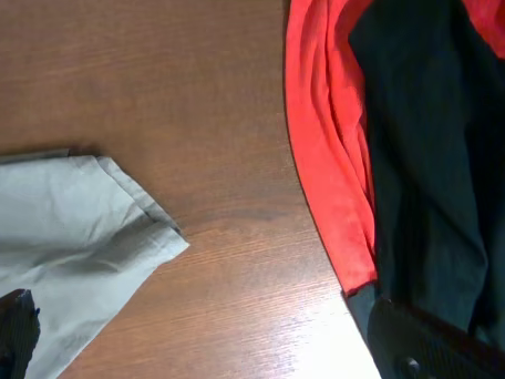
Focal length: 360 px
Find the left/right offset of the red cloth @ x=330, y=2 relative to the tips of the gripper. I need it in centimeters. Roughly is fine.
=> Measured sideways from the fingers, the position of the red cloth @ x=330, y=2 is 13 cm right.
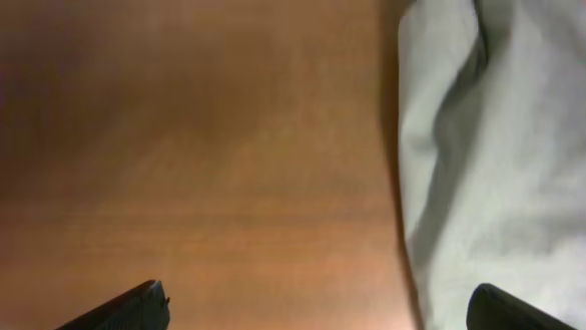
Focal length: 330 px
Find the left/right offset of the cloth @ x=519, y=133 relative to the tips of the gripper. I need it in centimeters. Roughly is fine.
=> Measured sideways from the fingers, the position of the cloth @ x=519, y=133 is 14 cm right.
